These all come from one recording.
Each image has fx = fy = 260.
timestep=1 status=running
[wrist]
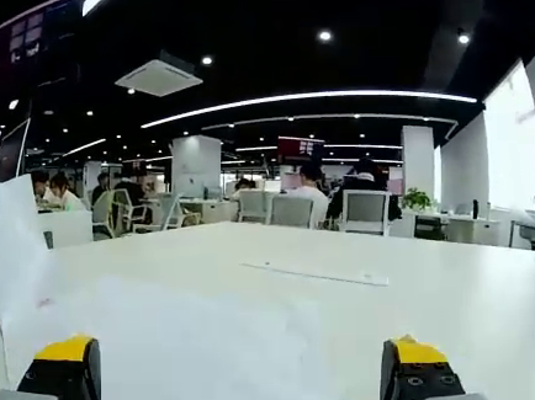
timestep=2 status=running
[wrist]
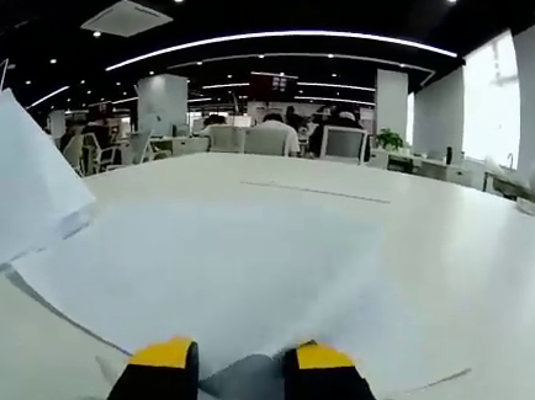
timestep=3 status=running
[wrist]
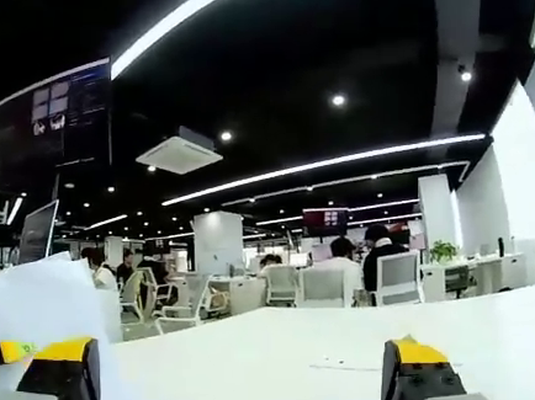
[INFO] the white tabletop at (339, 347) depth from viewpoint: 0.5 m.
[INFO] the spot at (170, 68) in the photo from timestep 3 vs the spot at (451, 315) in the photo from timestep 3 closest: The spot at (451, 315) in the photo from timestep 3.
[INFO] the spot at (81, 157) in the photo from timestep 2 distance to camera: 2.2 m.
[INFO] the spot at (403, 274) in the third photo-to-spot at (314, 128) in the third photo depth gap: 1.6 m.
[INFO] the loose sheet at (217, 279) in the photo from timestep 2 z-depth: 0.2 m.
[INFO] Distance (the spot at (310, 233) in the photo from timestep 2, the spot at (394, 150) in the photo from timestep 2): 3.4 m.
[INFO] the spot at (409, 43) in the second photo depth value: 3.1 m.
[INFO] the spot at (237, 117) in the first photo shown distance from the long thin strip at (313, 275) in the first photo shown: 5.3 m.
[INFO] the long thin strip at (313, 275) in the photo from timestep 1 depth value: 0.5 m.
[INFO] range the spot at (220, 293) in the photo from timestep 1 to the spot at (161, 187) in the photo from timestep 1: 5.5 m.
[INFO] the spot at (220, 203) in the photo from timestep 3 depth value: 5.1 m.
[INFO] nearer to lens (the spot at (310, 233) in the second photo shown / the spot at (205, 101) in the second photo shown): The spot at (310, 233) in the second photo shown.
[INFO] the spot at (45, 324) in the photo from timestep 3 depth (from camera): 0.2 m.
